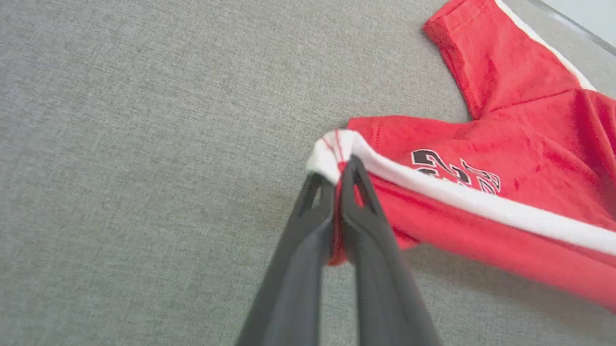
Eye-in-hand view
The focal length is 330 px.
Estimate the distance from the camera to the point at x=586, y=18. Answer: 1015 millimeters
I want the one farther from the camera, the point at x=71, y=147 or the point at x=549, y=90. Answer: The point at x=549, y=90
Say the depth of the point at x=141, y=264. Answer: 155 millimeters
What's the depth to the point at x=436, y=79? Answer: 245 millimeters
